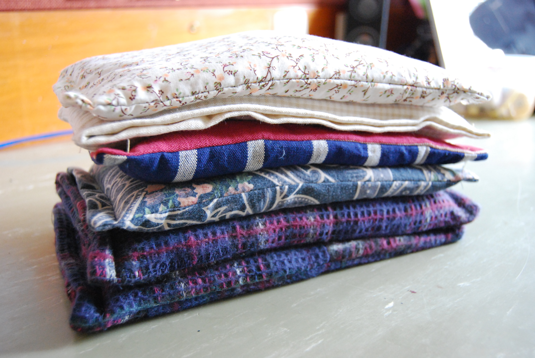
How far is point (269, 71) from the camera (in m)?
0.36
